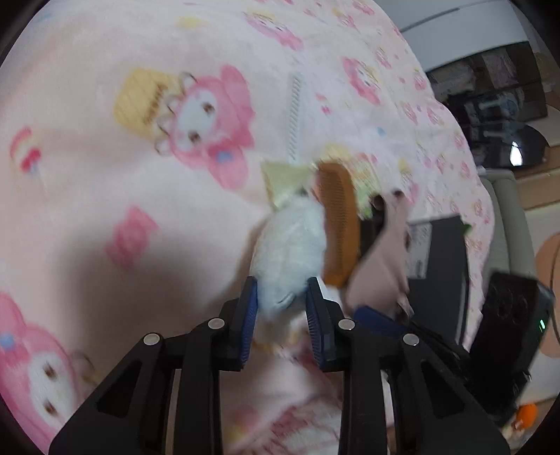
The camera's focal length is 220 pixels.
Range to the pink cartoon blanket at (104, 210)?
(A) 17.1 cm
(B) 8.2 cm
(B) 8.2 cm
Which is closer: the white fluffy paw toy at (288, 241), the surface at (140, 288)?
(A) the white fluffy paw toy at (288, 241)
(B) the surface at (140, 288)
(B) the surface at (140, 288)
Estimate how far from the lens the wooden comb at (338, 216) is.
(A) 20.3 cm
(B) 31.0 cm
(A) 20.3 cm
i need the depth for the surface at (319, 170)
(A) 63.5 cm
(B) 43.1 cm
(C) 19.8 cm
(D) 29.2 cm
(C) 19.8 cm
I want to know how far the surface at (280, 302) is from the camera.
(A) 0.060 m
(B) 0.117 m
(B) 0.117 m
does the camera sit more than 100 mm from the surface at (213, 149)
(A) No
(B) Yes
(B) Yes
